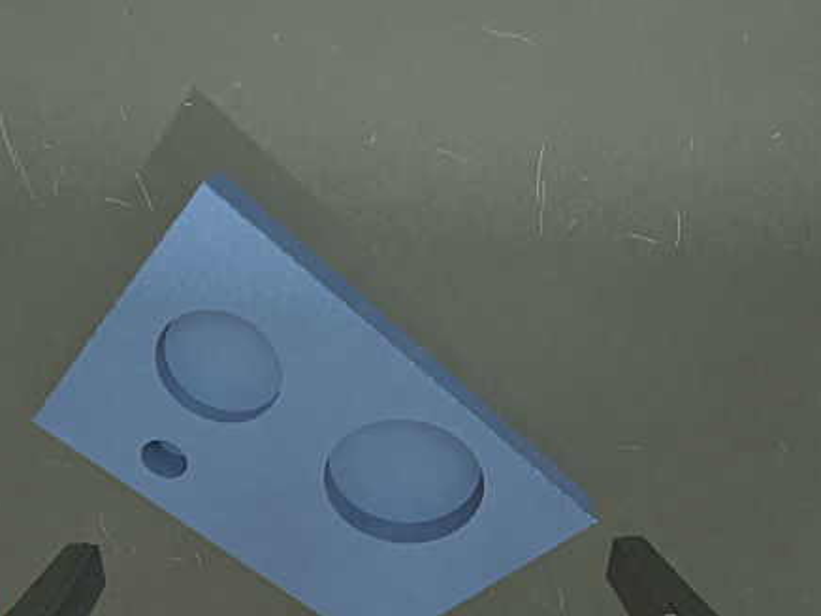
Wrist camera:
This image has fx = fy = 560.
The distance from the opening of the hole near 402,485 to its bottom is 1 cm.
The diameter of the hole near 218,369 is 4 cm.
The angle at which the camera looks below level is 67 degrees.
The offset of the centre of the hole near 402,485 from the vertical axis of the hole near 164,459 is 8 cm.
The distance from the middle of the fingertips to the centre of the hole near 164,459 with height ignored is 8 cm.
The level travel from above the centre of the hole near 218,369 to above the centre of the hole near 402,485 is 7 cm.
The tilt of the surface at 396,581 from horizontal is 0 degrees.
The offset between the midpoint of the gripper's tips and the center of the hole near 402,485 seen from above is 4 cm.
